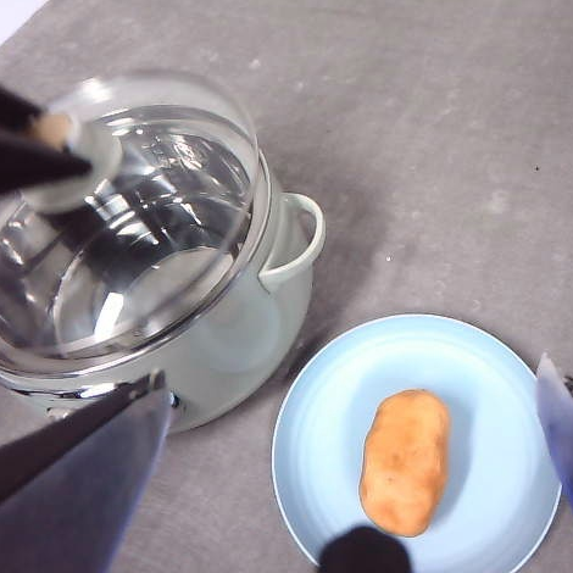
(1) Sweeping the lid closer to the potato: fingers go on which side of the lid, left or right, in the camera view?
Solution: Left.
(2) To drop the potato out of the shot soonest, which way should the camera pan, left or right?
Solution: Left.
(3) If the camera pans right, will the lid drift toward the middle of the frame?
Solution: No.
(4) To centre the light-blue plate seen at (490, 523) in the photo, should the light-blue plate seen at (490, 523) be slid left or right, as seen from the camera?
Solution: Left.
